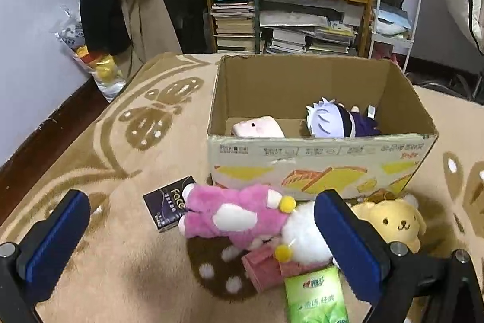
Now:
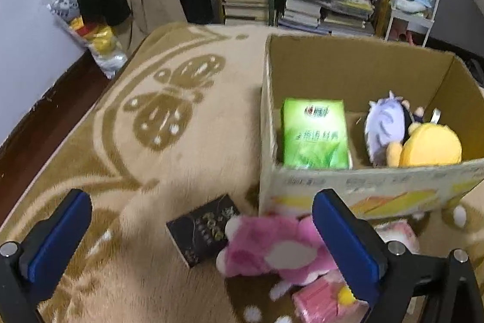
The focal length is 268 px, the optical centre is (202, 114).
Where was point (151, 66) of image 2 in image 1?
[144, 87]
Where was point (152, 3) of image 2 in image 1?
[150, 35]
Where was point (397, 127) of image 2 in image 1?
[334, 124]
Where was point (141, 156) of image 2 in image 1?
[130, 154]
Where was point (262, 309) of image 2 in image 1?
[215, 267]
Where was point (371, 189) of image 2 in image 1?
[292, 161]
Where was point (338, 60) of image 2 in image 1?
[281, 73]
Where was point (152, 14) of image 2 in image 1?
[150, 45]
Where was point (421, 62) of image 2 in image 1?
[361, 69]
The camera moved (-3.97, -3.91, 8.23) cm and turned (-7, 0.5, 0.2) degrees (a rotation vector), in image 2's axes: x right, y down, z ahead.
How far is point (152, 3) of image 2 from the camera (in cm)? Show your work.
Same point in image 1: (150, 35)
Lens distortion: too large to triangulate
Depth by eye: about 98.4 cm
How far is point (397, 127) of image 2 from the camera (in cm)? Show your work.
Same point in image 1: (334, 124)
Lens distortion: too large to triangulate
Depth by eye: about 22.0 cm
